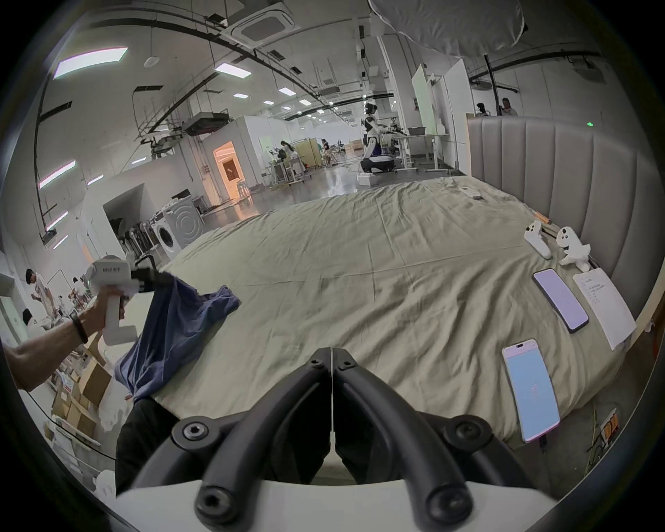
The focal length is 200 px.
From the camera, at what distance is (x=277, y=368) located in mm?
289

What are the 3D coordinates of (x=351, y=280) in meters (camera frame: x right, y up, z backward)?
(0.041, -0.032, -0.435)

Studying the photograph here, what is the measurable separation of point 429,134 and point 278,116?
5.968 m

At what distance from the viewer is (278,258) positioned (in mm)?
605

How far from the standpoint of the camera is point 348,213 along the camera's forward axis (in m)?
0.790

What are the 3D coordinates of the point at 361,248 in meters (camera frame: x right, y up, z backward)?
(0.080, 0.049, -0.537)

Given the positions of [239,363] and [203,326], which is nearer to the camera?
[239,363]

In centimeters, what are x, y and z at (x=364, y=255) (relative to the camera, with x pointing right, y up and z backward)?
(8.3, 2.8, -50.3)

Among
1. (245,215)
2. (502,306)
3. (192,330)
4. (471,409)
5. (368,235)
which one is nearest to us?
(471,409)

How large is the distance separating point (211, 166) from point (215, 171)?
28.2 cm

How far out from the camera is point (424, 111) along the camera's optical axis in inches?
112.84

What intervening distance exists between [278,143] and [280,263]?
7.746 metres

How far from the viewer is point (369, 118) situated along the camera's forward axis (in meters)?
3.266

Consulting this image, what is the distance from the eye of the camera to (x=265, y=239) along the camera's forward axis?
2.559 feet

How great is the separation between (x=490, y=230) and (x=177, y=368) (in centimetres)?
88.3

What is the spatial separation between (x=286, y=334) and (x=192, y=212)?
300.1cm

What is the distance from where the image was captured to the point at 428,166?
358.4 cm

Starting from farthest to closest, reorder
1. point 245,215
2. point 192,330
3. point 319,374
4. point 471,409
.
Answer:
point 245,215, point 192,330, point 471,409, point 319,374

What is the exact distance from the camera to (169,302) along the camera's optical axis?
37.7cm

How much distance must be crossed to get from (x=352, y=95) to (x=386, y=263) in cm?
805.0

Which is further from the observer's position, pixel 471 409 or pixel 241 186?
pixel 241 186

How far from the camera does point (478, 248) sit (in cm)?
40.2

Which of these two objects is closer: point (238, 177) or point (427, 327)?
point (427, 327)
